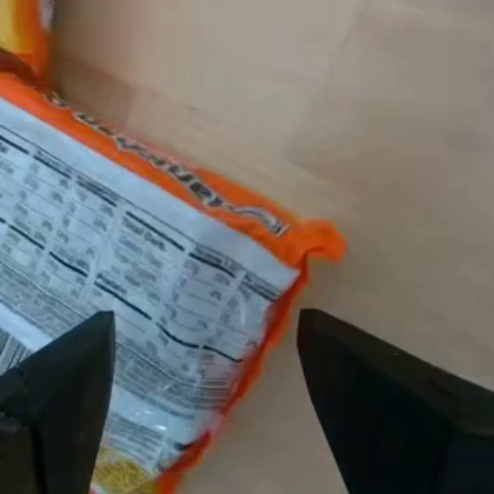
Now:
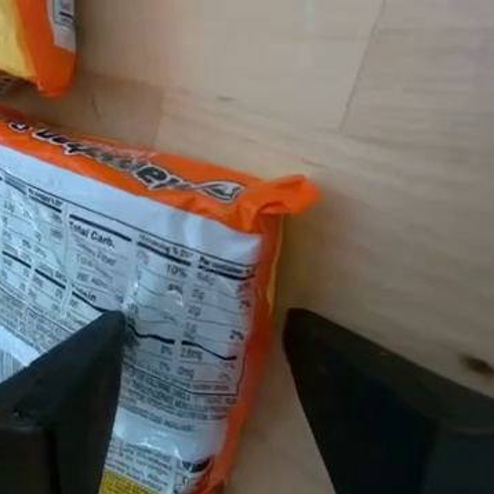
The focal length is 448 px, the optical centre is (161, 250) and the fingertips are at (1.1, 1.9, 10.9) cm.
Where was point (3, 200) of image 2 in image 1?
[24, 175]
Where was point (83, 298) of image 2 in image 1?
[110, 290]
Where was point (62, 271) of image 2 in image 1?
[89, 260]
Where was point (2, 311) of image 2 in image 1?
out of view
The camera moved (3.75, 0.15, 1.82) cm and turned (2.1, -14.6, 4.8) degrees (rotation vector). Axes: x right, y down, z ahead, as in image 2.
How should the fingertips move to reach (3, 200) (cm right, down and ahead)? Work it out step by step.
Match in image 1: (24, 175)
Lens distortion: small
Without the rotation = (24, 175) rotated by (-2.1, 14.6, -4.8) degrees = (138, 201)
Shift in x = 138 − 3 = 135 px
Pixels from centre = 138 − 161 = -23 px
Depth = (focal length × move right − pixels from centre × move ahead) / shift = (448 × 3.75 − (-23) × 1.82) / 135 = (1680 − (-41.86)) / 135 = 1721.86 / 135 = 12.8 cm
Right of the camera = (x − centre x) × depth / focal length = (3 − 161) × 12.8 / 448 = -4.5 cm
Down from the camera = (y − centre y) × depth / focal length = (200 − 250) × 12.8 / 448 = -1.4 cm
Offset = (right, down, depth) − fingertips = (-4.5, -1.4, 12.8) − (1.1, 1.9, 10.9) = (-5.6, -3.3, 1.9) cm
If I closed now, would that point be between the fingertips? no
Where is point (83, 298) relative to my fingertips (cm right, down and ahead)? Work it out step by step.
Match in image 1: (110, 290)
Lens distortion: small
Without the rotation = (110, 290) rotated by (-2.1, 14.6, -4.8) degrees = (229, 306)
Shift in x = 229 − 83 = 146 px
Pixels from centre = 229 − 161 = 68 px
Depth = (focal length × move right − pixels from centre × move ahead) / shift = (448 × 3.75 − 68 × 1.82) / 146 = (1680 − 123.76) / 146 = 1556.24 / 146 = 10.7 cm
Right of the camera = (x − centre x) × depth / focal length = (83 − 161) × 10.7 / 448 = -1.9 cm
Down from the camera = (y − centre y) × depth / focal length = (298 − 250) × 10.7 / 448 = 1.1 cm
Offset = (right, down, depth) − fingertips = (-1.9, 1.1, 10.7) − (1.1, 1.9, 10.9) = (-3.0, -0.8, -0.2) cm
If I closed now, would that point be between the fingertips? maybe
